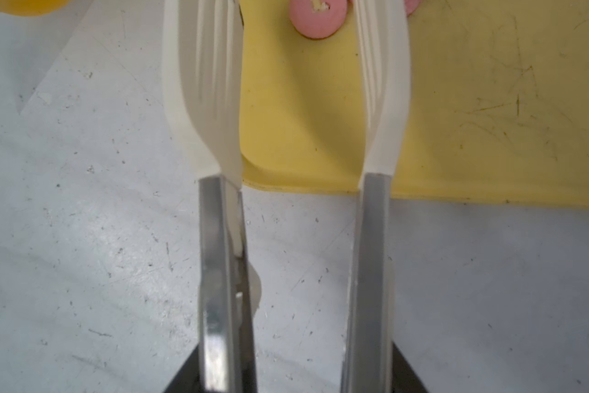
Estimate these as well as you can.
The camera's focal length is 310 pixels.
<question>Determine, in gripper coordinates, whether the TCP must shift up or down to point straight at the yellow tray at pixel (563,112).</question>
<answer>up</answer>
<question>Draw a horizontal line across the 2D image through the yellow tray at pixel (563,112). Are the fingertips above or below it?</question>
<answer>below</answer>
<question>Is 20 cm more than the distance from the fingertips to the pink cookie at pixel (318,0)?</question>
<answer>yes</answer>
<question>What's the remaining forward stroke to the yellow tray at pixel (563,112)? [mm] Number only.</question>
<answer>97</answer>
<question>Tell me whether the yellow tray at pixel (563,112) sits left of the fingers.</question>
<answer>no</answer>
